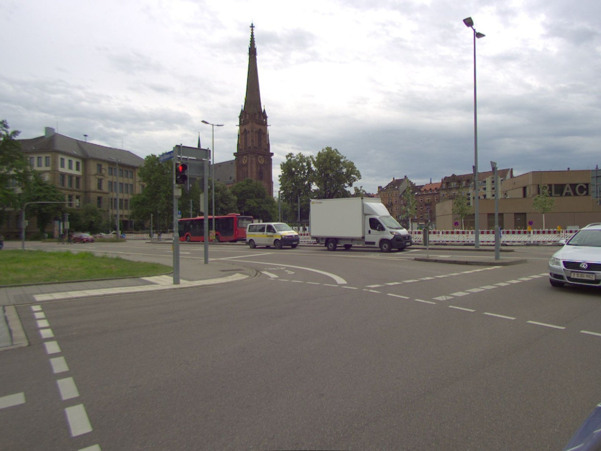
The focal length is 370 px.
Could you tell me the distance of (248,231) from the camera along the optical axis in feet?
98.7

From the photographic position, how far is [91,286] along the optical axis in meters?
9.44

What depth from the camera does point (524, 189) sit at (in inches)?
1773

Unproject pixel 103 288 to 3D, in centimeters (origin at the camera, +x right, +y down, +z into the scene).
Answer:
(-471, 145, 907)

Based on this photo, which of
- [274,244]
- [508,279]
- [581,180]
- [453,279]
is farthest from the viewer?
[581,180]

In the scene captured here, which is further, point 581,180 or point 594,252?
point 581,180

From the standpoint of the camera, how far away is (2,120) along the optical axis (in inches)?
1880

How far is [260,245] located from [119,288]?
65.9ft

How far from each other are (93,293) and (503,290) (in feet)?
29.7

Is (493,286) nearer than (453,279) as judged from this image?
Yes

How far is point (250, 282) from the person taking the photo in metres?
10.6

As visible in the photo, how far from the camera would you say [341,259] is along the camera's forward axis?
18265 millimetres

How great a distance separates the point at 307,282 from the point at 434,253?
1152 cm

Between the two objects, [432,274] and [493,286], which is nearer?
[493,286]

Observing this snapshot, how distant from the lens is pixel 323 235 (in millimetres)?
24440

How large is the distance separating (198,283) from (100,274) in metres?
3.91

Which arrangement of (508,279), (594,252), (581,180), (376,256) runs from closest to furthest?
1. (594,252)
2. (508,279)
3. (376,256)
4. (581,180)

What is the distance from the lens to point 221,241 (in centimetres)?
4104

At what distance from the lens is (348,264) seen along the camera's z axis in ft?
52.0

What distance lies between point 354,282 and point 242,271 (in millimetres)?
5510

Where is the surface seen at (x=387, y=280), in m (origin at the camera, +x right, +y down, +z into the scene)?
(2.38, 1.44, 10.16)

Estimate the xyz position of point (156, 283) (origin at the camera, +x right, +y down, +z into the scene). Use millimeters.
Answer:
(-3812, 1479, 10027)

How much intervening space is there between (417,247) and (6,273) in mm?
19821
